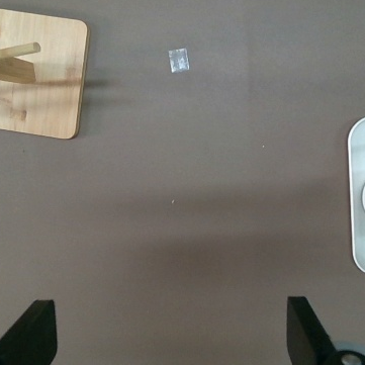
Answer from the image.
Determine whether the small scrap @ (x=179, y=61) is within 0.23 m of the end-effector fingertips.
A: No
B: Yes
A
